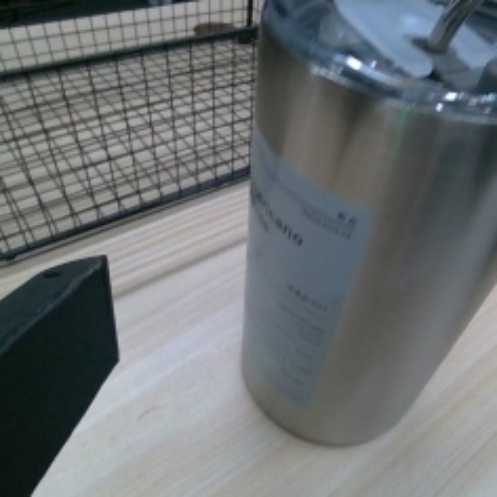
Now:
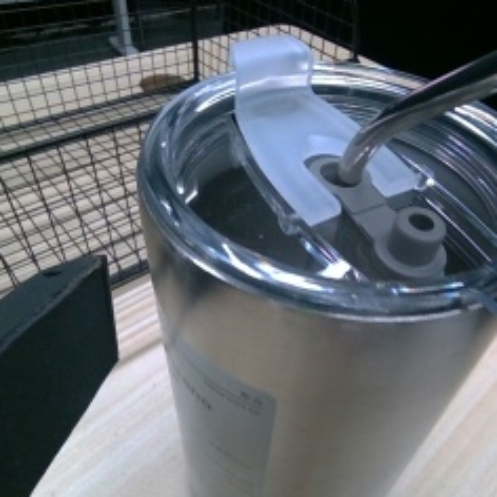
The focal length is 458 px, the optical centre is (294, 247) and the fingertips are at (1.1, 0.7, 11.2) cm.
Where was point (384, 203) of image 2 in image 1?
[469, 68]
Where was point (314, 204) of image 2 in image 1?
[410, 60]
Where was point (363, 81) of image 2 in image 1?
out of view
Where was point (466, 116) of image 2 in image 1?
out of view
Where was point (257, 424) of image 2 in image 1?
[346, 250]
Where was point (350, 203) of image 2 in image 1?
[440, 64]
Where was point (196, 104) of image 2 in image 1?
out of view
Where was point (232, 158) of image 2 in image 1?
[329, 34]
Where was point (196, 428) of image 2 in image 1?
[277, 278]
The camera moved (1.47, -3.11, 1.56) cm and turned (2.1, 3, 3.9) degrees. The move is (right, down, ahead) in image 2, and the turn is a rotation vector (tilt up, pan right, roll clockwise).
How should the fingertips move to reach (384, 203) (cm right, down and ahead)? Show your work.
Match in image 1: (469, 68)
Lens distortion: small
With the camera's turn undone = (469, 68) rotated by (-2.1, -3, -3.9) degrees = (428, 80)
Parallax in y = 80 − 203 = -123 px
Pixels from centre = 80 − 247 = -167 px
Depth = (focal length × move down − pixels from centre × move ahead) / parallax = (458 × (-3.11) − (-167) × 1.56) / (-123) = (-1424.38 − (-260.52)) / (-123) = -1163.86 / (-123) = 9.5 cm
Right of the camera = (x − centre x) × depth / focal length = (384 − 294) × 9.5 / 458 = 1.9 cm
Down from the camera = (y − centre y) × depth / focal length = (203 − 247) × 9.5 / 458 = -0.9 cm
From the fingertips = (right, down, depth) − fingertips = (1.9, -0.9, 9.5) − (1.1, 0.7, 11.2) = (0.8, -1.6, -1.7) cm
Between the fingers? no
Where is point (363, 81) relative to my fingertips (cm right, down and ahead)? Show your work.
Match in image 1: out of view, so can't triangulate
Depth ≈ 14.3 cm
Right of the camera = (x − centre x) × depth / focal length = (363 − 294) × 14.3 / 458 = 2.2 cm
Down from the camera = (y − centre y) × depth / focal length = (81 − 247) × 14.3 / 458 = -5.2 cm
From the fingertips = (right, down, depth) − fingertips = (2.2, -5.2, 14.3) − (1.1, 0.7, 11.2) = (1.1, -5.9, 3.1) cm
Between the fingers? no
